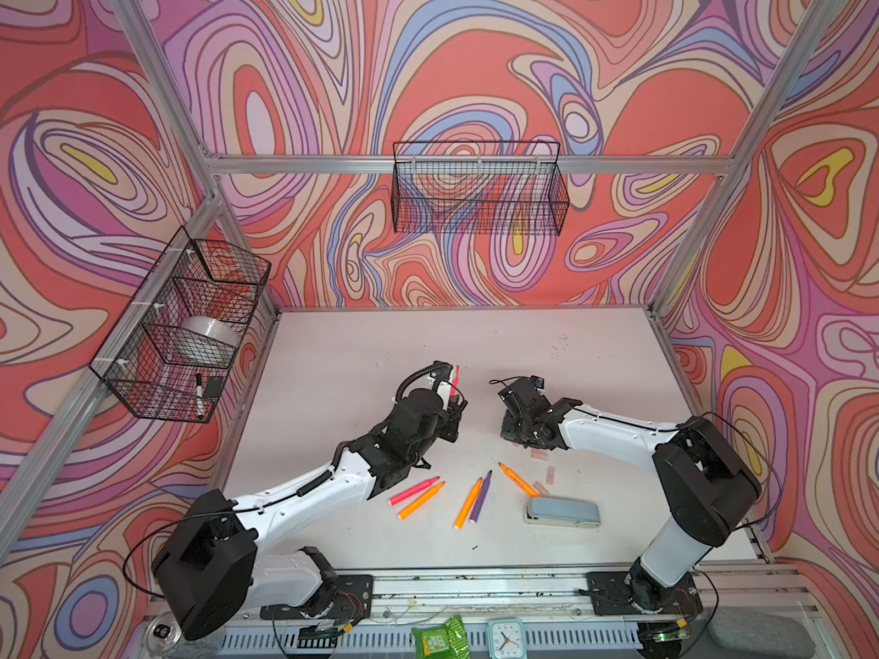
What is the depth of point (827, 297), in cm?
71.2
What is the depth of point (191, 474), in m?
0.871
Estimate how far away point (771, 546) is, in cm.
84.8
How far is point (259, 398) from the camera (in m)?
1.037
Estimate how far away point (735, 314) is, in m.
0.946
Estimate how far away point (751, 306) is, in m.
0.893
